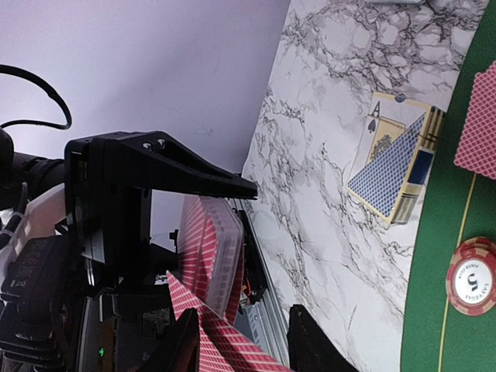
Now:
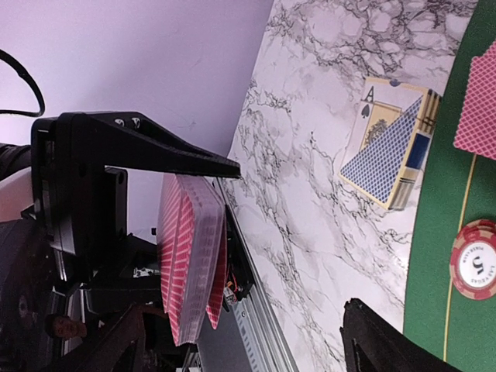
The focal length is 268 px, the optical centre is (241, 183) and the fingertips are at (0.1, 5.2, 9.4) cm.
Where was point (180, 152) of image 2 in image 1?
[203, 175]
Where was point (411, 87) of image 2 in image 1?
[414, 103]
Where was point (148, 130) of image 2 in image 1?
[172, 151]
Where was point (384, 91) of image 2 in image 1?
[389, 107]
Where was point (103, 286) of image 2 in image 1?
[129, 292]
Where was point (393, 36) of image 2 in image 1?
[400, 50]
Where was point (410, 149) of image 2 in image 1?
[412, 165]
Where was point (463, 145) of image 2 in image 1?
[462, 163]
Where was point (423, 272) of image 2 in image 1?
[422, 285]
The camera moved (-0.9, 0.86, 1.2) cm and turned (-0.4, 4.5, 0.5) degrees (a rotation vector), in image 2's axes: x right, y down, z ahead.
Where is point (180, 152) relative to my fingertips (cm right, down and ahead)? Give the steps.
Match in image 1: (203, 175)
Lens distortion: small
Without the rotation = (203, 175) rotated by (0.4, -4.5, -0.5) degrees = (181, 173)
Parallax in y = 173 − 152 = 21 px
Pixels from centre = 173 − 183 = -10 px
Depth = (focal length × move down − pixels from centre × move ahead) / parallax = (268 × 0.86 − (-10) × 1.2) / 21 = (230.48 − (-12)) / 21 = 242.48 / 21 = 11.5 cm
Right of the camera = (x − centre x) × depth / focal length = (180 − 241) × 11.5 / 268 = -2.6 cm
Down from the camera = (y − centre y) × depth / focal length = (152 − 183) × 11.5 / 268 = -1.3 cm
From the fingertips = (right, down, depth) − fingertips = (-2.6, -1.3, 11.5) − (0.1, 5.2, 9.4) = (-2.7, -6.5, 2.1) cm
Would the fingertips close on that exact spot? no
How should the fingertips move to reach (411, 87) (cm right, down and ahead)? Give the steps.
Match in image 1: (414, 103)
Lens distortion: noticeable, but triangulation still works here
Without the rotation = (414, 103) rotated by (0.4, -4.5, -0.5) degrees = (385, 103)
Parallax in x = 385 − 411 = -26 px
Pixels from centre = 385 − 241 = 144 px
Depth = (focal length × move right − pixels from centre × move ahead) / parallax = (268 × (-0.9) − 144 × 1.2) / (-26) = (-241.2 − 172.8) / (-26) = -414 / (-26) = 15.9 cm
Right of the camera ≈ 12.3 cm
Down from the camera ≈ -7.0 cm
From the fingertips = (right, down, depth) − fingertips = (12.3, -7.0, 15.9) − (0.1, 5.2, 9.4) = (12.2, -12.2, 6.5) cm
Would the fingertips close on that exact spot? no
